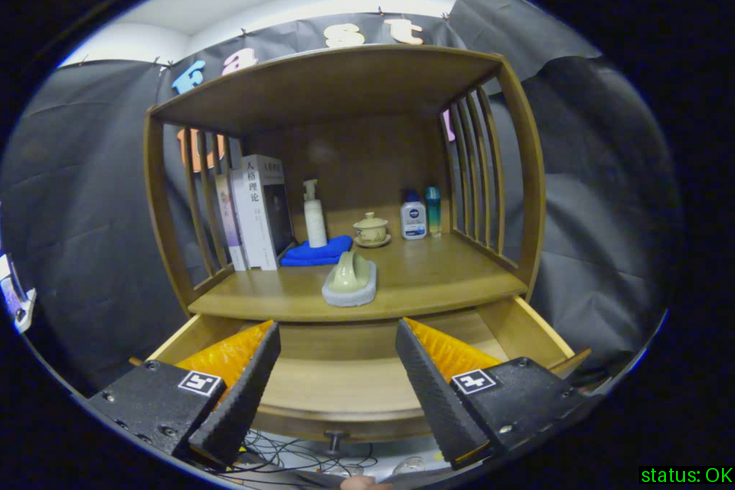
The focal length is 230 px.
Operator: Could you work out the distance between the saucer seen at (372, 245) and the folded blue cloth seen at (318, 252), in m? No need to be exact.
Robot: about 0.13m
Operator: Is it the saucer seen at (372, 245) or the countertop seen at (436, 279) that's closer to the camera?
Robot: the countertop
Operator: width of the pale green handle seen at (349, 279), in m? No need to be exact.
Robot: about 0.07m
